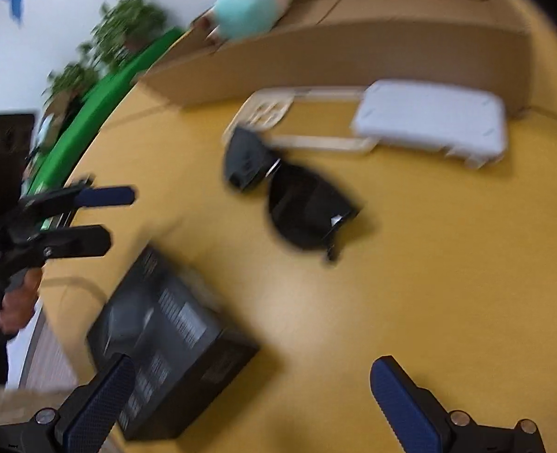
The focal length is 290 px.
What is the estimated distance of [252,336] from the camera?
0.170 meters

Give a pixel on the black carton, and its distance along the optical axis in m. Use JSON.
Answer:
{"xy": [171, 350], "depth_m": 0.138}

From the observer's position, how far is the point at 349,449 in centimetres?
11.1

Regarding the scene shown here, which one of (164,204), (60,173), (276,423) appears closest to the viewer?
(276,423)

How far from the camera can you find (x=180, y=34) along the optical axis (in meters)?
1.142

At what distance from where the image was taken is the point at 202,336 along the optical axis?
134 millimetres

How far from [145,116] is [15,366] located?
8.861 ft

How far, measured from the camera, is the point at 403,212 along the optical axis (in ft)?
0.551

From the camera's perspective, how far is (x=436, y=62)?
0.521ft

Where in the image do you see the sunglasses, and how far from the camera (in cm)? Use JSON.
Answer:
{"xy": [296, 201], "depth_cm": 18.5}

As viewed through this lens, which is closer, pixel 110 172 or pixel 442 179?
pixel 442 179

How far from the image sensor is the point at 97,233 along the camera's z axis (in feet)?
0.465

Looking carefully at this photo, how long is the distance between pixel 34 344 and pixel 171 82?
101.92 inches

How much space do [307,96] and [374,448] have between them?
0.286 metres

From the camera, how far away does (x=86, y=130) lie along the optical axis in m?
0.916

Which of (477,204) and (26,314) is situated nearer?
(477,204)

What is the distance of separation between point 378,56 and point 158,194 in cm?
26.3

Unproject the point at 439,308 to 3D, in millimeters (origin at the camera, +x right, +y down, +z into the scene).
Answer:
(88, 40, 131)

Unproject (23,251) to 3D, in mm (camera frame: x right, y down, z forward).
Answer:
(-141, 7, 112)
